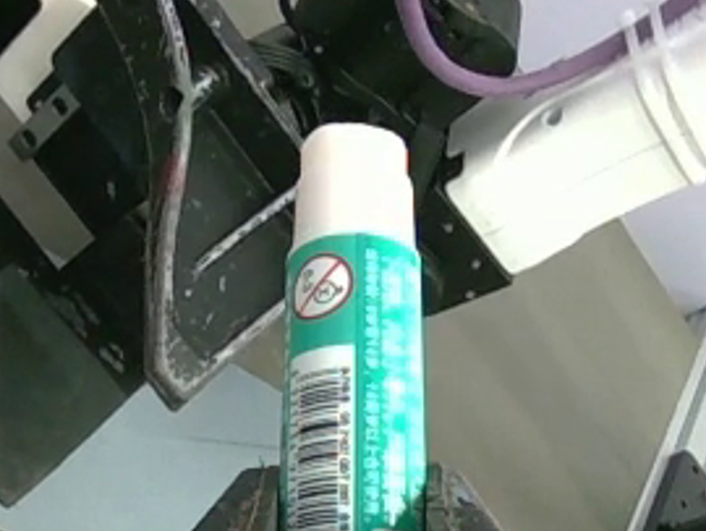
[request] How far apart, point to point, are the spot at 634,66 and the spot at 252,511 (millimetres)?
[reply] 285 mm.
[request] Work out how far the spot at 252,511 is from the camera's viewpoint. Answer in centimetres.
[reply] 11.9 cm.
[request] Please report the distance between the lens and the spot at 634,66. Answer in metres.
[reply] 0.364 m.
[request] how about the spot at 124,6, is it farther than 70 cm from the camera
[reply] No.
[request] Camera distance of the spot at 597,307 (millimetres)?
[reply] 694 mm.
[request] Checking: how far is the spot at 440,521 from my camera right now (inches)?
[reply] 4.7 in.
